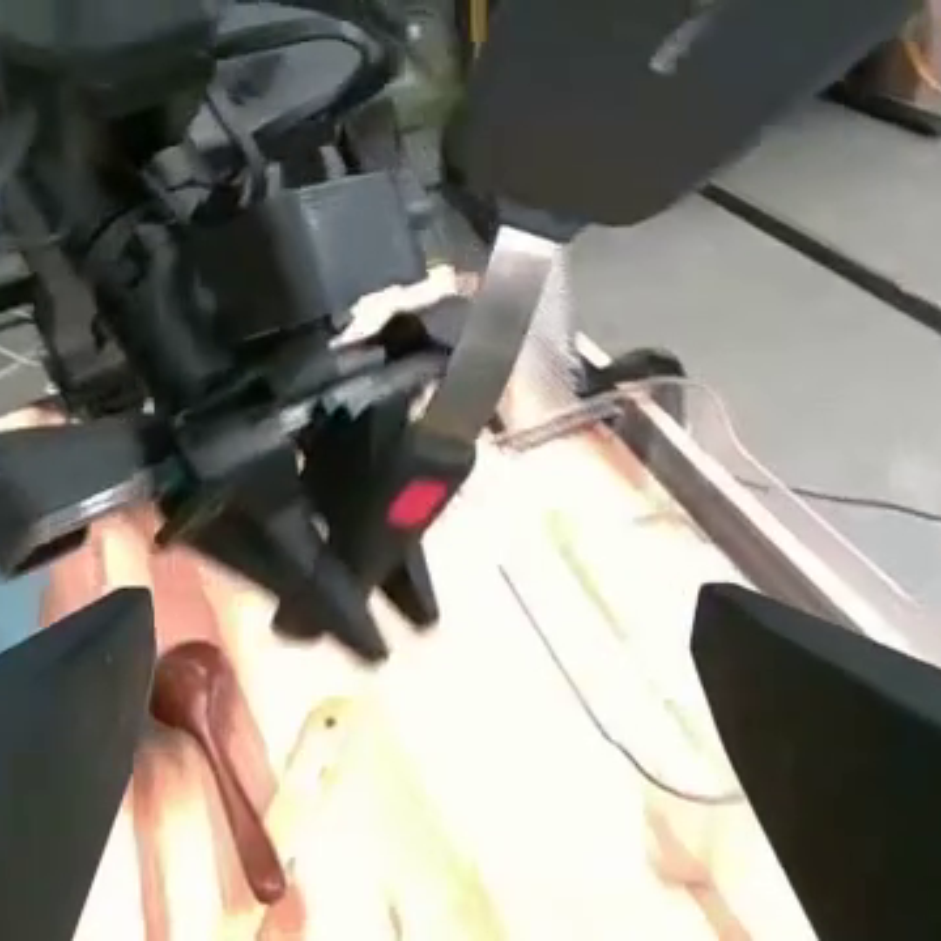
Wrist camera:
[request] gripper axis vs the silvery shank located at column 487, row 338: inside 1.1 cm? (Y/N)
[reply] N
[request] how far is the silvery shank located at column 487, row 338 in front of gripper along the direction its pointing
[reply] About 4.9 in, forward only.
